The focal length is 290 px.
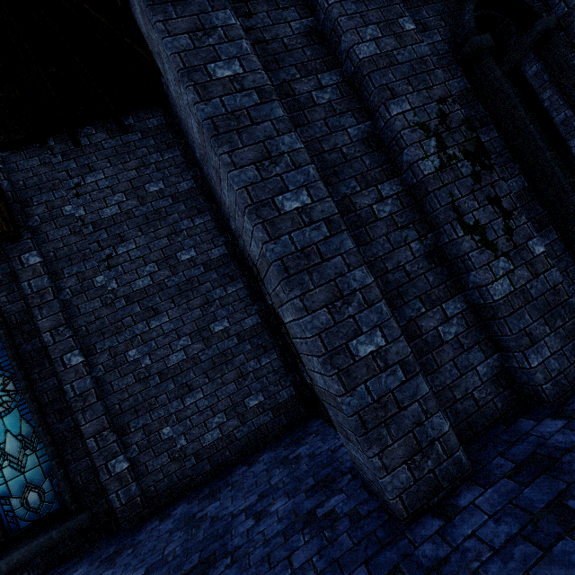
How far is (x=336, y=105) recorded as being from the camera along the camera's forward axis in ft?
11.0

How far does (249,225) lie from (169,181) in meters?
4.05

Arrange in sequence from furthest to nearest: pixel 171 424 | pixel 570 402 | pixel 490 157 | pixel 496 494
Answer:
pixel 171 424
pixel 490 157
pixel 570 402
pixel 496 494

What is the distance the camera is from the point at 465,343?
10.2ft

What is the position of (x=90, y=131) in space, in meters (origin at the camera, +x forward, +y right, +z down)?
(5.77, -3.95, -3.13)

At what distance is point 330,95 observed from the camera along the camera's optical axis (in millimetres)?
3355

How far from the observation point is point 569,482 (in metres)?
2.08

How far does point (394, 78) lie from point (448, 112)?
28.5 inches

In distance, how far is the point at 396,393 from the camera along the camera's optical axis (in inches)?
101

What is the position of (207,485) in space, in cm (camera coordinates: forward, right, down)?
(486, -136, 335)

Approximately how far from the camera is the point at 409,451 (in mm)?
2486

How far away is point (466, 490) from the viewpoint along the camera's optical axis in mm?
2414

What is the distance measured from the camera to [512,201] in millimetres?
3205

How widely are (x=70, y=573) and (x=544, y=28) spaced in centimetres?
1013

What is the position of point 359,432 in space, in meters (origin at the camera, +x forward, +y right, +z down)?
(2.44, 0.61, 1.23)

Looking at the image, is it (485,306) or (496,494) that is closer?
(496,494)

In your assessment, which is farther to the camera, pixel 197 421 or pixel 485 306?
pixel 197 421

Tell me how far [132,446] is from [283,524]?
10.5 feet

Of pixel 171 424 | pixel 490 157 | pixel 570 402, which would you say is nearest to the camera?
pixel 570 402

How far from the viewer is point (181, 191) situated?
5895 mm

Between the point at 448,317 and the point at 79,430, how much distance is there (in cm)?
609

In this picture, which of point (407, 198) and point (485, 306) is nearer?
point (485, 306)

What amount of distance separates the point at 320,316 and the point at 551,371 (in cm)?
247
